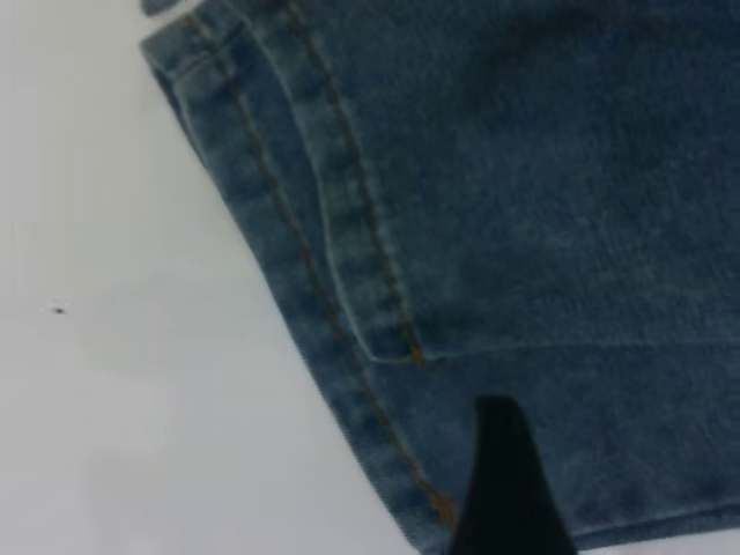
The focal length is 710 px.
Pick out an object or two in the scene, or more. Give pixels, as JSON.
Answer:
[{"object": "denim leg", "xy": [522, 197]}]

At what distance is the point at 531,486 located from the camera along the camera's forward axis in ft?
0.32
